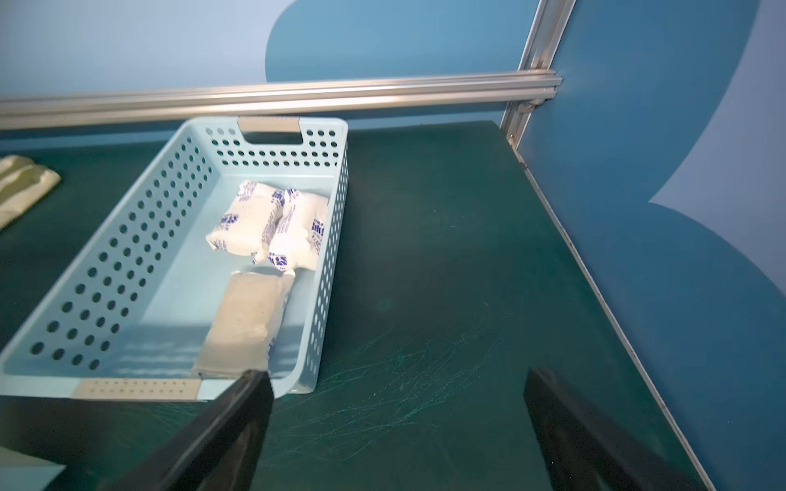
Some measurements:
- As seen in the frame, on which horizontal side of the fingertips is the plain beige pouch @ (247, 323)?
= left
- Which way along the image's horizontal axis does the perforated basket @ (110, 338) need to go to meet the plain beige pouch @ (247, 323)? Reply with left or right.
= right
